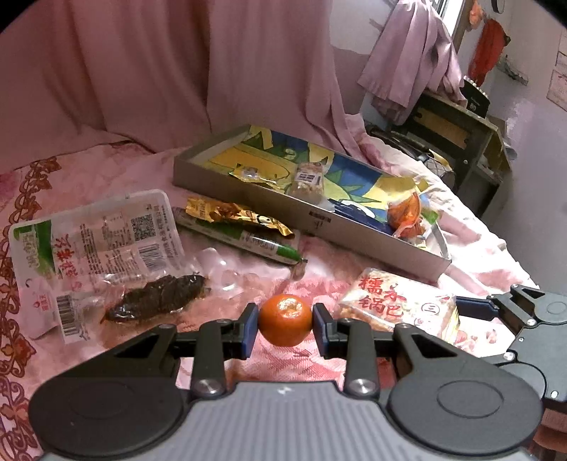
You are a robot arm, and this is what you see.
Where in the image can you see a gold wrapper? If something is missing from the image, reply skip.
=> (x=230, y=213)
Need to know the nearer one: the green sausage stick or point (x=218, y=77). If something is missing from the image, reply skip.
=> The green sausage stick.
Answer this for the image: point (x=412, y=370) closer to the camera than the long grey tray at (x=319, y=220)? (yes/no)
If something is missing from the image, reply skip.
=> Yes.
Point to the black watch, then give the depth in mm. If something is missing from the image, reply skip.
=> skip
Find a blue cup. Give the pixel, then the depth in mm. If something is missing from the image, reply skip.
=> skip
